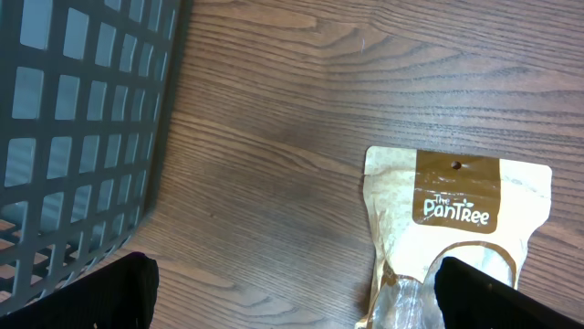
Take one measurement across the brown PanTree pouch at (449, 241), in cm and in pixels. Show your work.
True size ≈ 13.1 cm
Edge pixels: (372, 237), (526, 245)
Size in pixels = √((526 - 372)² + (245 - 237)²) = 154 px
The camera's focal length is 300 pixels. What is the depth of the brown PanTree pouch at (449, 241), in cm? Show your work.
Distance from the camera = focal length · true size / size in pixels = 300 · 13.1 / 154 = 25.5 cm
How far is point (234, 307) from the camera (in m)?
0.327
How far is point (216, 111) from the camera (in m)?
0.306
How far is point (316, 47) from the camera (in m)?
0.280
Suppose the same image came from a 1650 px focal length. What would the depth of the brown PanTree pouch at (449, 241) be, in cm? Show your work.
Distance from the camera = focal length · true size / size in pixels = 1650 · 13.1 / 154 = 140.4 cm
